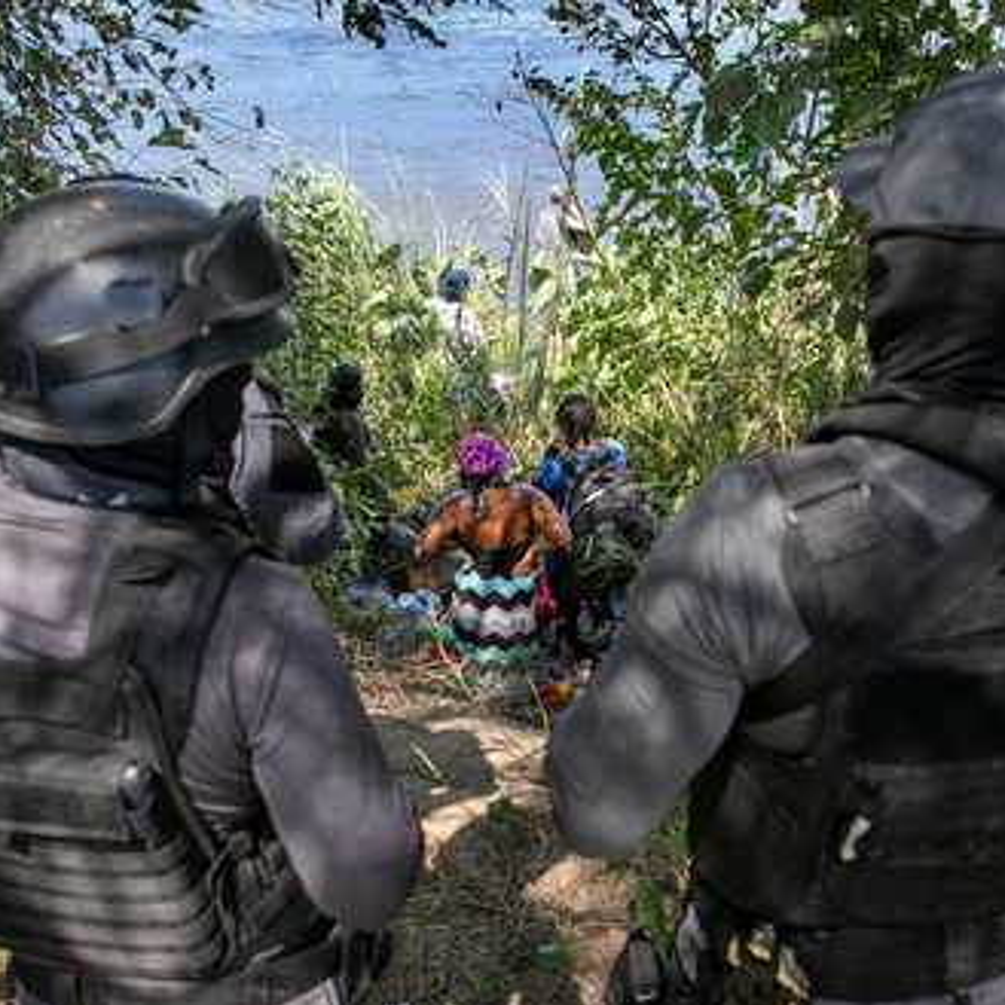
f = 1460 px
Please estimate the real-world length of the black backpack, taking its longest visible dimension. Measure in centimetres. It comes to about 38 centimeters.
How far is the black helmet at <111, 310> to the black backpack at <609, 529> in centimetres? They're about 305 centimeters apart.
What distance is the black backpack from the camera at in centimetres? That's 432 centimeters.
